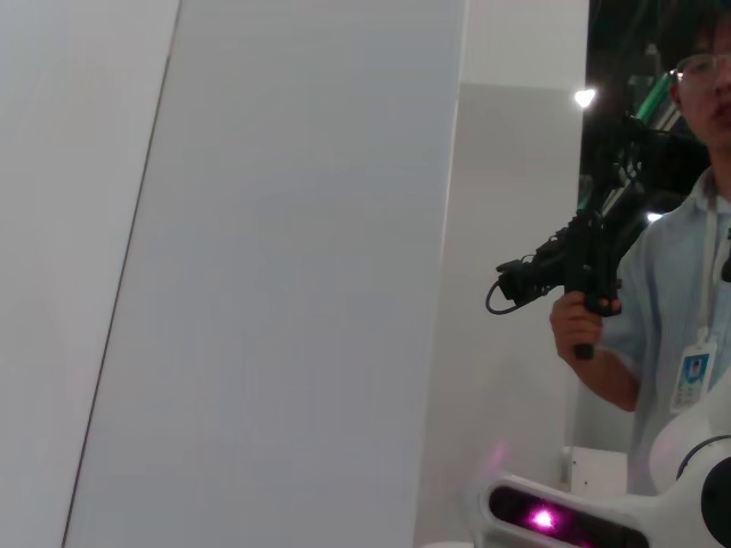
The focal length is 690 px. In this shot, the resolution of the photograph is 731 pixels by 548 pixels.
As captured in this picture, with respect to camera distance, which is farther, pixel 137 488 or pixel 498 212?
pixel 498 212

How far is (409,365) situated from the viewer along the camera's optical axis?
0.82 metres

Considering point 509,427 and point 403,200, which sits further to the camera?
point 509,427

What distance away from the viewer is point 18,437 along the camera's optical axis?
647 millimetres

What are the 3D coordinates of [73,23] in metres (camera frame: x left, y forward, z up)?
(0.276, 0.683, 0.247)

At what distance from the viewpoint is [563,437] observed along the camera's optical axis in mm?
1732

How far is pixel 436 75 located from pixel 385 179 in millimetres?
162

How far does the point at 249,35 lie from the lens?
90.4cm

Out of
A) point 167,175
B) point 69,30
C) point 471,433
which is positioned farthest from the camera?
point 471,433

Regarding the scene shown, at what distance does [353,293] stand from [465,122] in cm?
119.8

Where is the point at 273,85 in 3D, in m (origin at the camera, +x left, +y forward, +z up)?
(0.107, 0.889, 0.245)

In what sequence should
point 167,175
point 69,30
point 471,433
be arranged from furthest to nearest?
point 471,433
point 167,175
point 69,30

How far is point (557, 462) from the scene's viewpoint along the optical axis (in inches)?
67.43

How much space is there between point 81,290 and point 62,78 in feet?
0.70

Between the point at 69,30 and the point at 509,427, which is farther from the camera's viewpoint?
the point at 509,427

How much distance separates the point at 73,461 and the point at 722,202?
92.5 cm

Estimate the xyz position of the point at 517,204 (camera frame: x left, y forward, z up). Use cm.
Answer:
(-42.7, 185.7, 19.3)

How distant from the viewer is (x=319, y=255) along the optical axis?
838 mm

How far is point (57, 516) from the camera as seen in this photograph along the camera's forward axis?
0.72 metres

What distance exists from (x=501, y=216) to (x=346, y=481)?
3.944 ft

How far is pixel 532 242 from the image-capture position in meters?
1.84

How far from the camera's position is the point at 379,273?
839 millimetres

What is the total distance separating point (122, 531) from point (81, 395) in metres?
0.15
